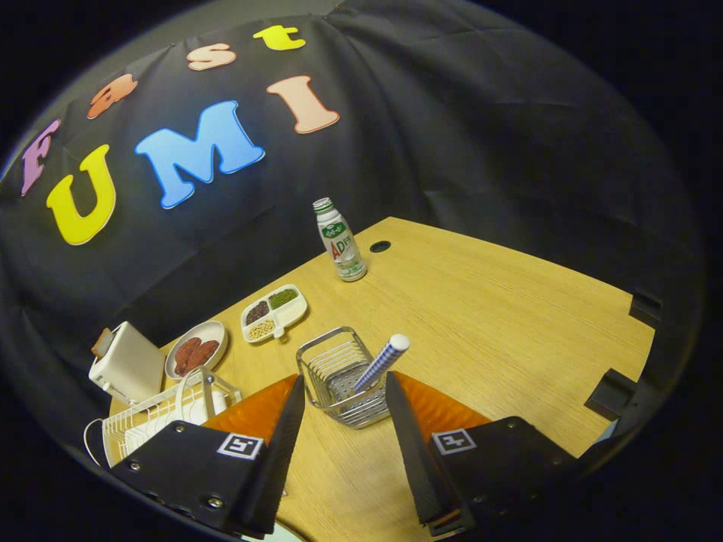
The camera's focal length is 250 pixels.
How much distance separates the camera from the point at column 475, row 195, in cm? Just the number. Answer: 76.0
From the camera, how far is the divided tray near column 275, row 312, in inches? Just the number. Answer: 19.1
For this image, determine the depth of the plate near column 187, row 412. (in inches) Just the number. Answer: 11.4
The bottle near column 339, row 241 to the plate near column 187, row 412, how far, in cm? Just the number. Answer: 48.5
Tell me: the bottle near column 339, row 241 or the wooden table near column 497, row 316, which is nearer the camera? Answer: wooden table
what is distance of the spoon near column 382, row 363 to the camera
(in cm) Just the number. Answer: 13.9
